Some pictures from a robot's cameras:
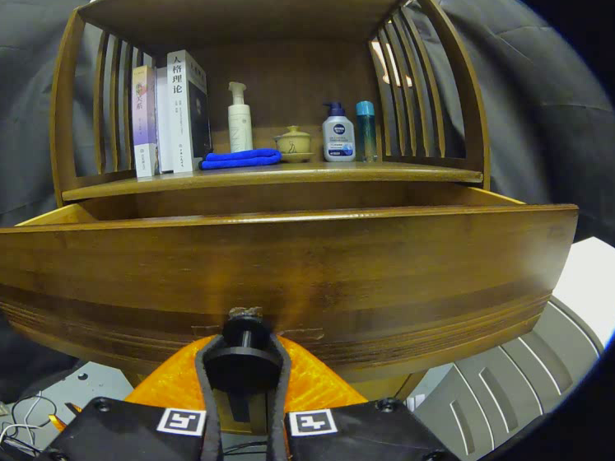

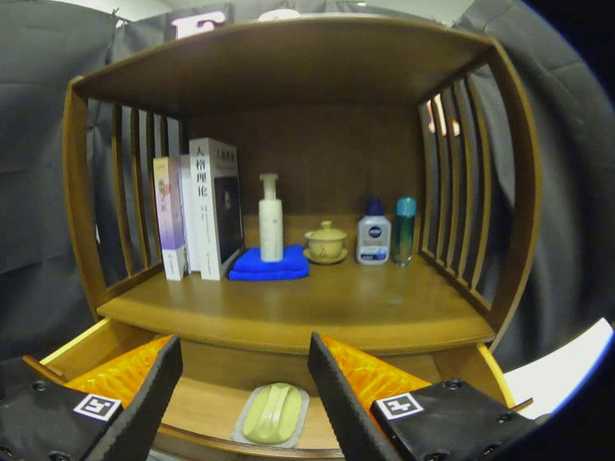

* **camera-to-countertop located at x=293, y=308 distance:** 34.1 centimeters
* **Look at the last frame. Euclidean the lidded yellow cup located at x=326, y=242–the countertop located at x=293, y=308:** 18.8 centimeters
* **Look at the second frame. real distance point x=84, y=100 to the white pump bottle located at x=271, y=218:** 39.5 centimeters
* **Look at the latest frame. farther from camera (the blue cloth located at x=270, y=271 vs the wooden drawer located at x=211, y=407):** the blue cloth
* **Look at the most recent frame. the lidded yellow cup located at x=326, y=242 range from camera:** 49.7 centimeters
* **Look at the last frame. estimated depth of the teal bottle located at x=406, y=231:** 48.6 centimeters
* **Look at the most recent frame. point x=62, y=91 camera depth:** 56.5 centimeters
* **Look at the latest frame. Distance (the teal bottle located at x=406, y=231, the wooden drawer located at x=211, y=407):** 45.2 centimeters
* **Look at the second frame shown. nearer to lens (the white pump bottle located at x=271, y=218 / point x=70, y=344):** point x=70, y=344
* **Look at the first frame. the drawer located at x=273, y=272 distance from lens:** 13.5 centimeters
